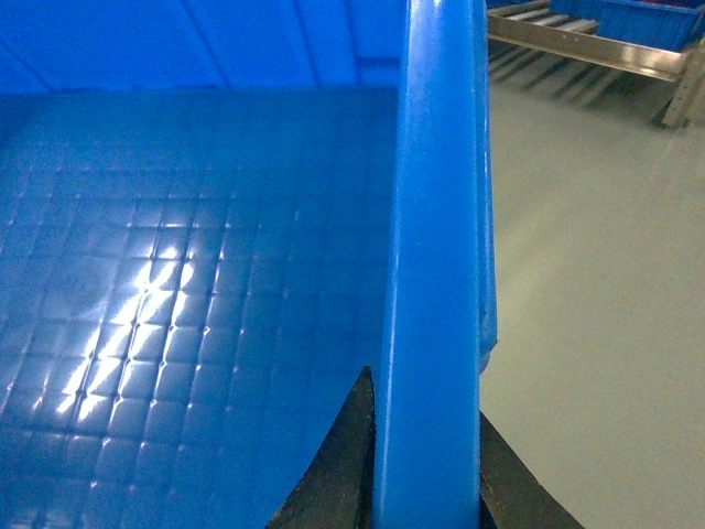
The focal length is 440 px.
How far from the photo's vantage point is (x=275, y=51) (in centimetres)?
26.3

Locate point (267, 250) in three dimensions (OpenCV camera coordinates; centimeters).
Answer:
(-5.5, -1.3, 25.8)

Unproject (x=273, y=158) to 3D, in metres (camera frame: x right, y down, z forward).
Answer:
(-0.055, -0.073, 0.279)

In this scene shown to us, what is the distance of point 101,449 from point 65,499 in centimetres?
2.7

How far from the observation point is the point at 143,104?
30.6 centimetres

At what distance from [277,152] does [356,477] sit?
0.245 meters

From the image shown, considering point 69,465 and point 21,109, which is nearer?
point 69,465

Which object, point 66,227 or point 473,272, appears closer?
point 473,272

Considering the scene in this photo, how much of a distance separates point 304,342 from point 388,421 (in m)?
0.168

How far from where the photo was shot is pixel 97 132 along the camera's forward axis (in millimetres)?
302

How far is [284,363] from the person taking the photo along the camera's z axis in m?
0.230

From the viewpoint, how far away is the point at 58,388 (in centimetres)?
24.3

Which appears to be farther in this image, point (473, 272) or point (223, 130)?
point (223, 130)

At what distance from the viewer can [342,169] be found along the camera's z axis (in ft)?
0.877

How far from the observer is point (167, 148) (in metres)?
0.291

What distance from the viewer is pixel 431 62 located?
0.089 m

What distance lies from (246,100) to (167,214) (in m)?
0.093
